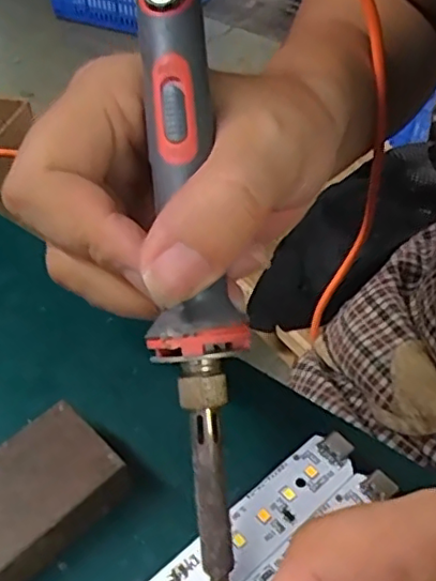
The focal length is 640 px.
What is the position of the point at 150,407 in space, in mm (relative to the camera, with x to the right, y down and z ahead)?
(-23, 40, 222)

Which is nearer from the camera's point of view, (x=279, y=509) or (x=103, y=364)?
(x=279, y=509)

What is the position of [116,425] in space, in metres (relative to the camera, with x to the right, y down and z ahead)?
(-0.035, 0.046, 0.218)

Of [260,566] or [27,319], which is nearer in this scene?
[260,566]

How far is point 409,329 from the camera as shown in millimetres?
357

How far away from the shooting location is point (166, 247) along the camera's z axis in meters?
0.151

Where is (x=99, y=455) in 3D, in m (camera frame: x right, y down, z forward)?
(-0.035, 0.049, 0.191)

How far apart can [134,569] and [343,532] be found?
2.85 inches

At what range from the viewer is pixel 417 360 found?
0.336 m

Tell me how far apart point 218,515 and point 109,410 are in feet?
0.227

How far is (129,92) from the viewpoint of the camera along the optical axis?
0.176 m

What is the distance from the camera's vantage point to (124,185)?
0.622 ft

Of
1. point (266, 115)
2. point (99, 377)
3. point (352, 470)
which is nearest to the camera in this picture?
point (266, 115)

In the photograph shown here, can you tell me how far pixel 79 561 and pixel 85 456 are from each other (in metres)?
0.030

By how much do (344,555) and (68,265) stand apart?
101 millimetres

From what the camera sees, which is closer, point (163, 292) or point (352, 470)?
point (163, 292)

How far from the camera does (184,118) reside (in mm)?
167

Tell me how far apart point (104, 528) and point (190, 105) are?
5.01 inches

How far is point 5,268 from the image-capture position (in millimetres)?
265

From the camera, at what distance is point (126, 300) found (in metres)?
0.180

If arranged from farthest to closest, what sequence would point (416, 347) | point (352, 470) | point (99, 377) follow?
point (416, 347), point (99, 377), point (352, 470)

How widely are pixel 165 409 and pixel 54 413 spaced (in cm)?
4.0

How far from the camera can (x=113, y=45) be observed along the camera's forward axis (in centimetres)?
274.2
